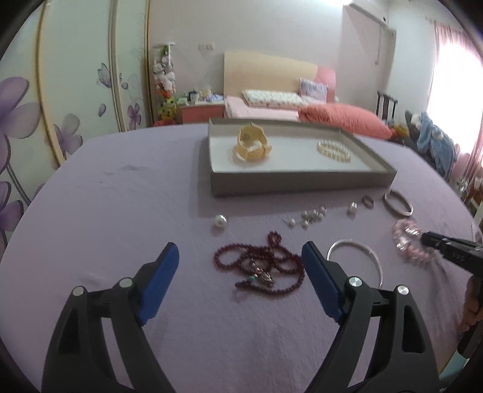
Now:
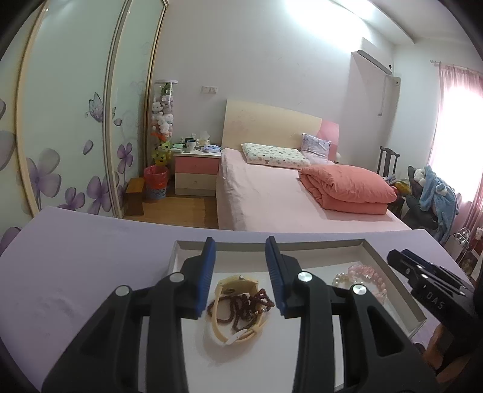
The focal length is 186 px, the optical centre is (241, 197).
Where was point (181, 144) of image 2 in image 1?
[185, 98]
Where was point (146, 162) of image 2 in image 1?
[153, 119]
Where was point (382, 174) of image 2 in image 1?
[381, 118]
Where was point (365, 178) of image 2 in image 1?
[360, 114]
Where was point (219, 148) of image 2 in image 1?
[222, 97]
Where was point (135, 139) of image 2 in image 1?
[141, 100]
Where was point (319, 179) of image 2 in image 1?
[317, 115]
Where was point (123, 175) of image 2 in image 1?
hidden
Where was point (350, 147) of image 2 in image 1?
[348, 92]
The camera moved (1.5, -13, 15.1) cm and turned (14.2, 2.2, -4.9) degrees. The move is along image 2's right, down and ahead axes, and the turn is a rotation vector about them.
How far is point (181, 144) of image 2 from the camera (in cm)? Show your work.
Match in image 1: (185, 98)
Lens distortion: too large to triangulate
Depth by eye ≈ 185.2 cm
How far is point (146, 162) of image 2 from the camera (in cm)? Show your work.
Match in image 1: (153, 119)
Lens distortion: too large to triangulate
Depth by eye ≈ 194.2 cm
